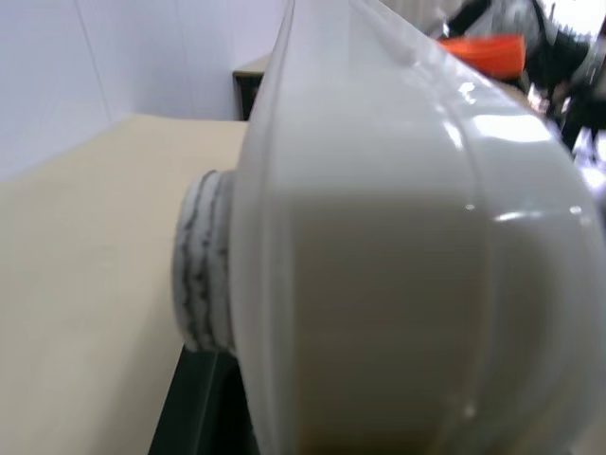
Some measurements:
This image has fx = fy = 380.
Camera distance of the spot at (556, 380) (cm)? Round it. approx. 7 cm
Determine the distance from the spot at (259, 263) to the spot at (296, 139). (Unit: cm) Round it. approx. 3 cm
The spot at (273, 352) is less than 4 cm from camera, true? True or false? false
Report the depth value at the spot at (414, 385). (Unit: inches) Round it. approx. 3 in
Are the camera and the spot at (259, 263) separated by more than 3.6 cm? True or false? true
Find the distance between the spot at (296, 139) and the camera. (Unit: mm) approx. 77 mm
